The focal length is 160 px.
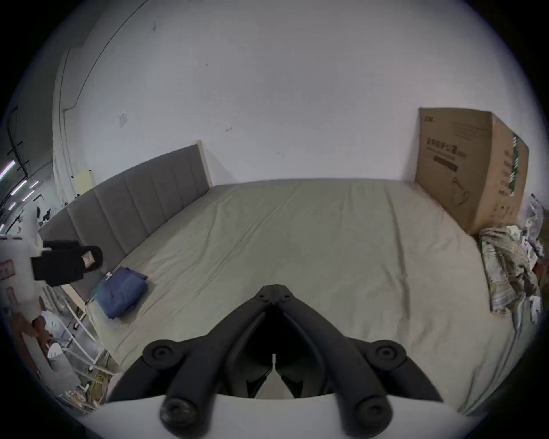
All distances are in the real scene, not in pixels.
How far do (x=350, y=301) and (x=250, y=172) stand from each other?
1.009 meters

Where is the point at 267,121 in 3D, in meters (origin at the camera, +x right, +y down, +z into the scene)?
(-0.041, -0.604, 0.887)

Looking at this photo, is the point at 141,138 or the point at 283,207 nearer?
the point at 283,207

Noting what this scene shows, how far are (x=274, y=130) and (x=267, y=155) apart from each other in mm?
175

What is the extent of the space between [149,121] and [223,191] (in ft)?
3.577

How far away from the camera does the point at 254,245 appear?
0.511 m

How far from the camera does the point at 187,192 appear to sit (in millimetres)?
945

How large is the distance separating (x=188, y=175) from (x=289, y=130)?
0.708m

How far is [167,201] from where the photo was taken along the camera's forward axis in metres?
0.799

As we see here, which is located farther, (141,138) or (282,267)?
(141,138)

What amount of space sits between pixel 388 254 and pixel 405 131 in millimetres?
841

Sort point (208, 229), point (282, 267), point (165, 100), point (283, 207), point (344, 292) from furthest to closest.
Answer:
point (165, 100) > point (283, 207) > point (208, 229) > point (282, 267) > point (344, 292)

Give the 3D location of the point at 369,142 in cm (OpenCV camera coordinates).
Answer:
(57.0, -46.0, 79.3)

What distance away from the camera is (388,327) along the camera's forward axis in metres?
0.221

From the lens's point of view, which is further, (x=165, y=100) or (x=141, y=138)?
(x=141, y=138)

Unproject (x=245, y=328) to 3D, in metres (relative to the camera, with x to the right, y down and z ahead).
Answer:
(-0.014, 0.051, 0.065)

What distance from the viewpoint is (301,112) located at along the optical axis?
2.662 feet

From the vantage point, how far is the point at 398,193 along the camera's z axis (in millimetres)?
674

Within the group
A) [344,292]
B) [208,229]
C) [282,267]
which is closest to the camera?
[344,292]

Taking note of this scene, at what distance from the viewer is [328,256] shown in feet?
1.382

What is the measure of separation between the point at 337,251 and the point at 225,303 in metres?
0.327

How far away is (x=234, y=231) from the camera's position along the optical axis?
1.955ft

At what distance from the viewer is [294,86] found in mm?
727
